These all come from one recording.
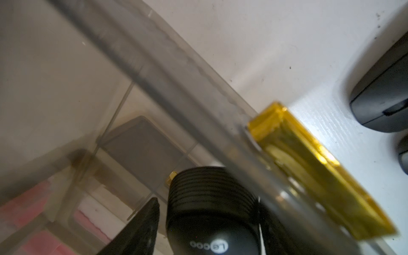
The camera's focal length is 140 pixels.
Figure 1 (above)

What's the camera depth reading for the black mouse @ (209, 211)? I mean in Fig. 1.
Around 2.8 inches

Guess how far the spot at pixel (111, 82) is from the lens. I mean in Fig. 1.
Around 7.5 inches

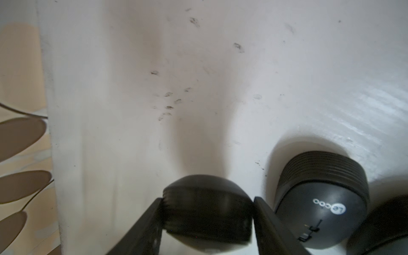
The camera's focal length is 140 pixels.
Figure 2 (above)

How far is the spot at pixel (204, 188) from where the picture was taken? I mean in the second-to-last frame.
Around 3.1 inches

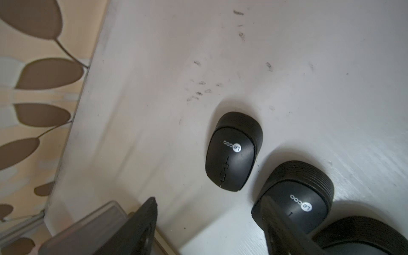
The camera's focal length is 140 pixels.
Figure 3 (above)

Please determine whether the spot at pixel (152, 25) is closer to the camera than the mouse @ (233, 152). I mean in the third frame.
Nope

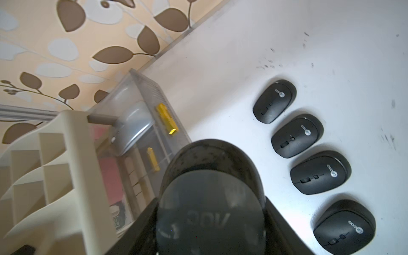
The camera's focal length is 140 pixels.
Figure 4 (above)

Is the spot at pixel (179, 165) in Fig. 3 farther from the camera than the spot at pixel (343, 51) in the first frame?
Yep

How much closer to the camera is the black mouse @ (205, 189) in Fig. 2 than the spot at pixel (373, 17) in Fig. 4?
7.4 inches

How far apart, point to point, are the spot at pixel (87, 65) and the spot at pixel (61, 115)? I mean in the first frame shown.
Around 4.2 inches

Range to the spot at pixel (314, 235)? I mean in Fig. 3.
Around 6.5 inches

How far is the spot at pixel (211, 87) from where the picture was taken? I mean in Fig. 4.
Around 15.4 inches

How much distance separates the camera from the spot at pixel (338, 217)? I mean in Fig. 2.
Around 4.2 inches

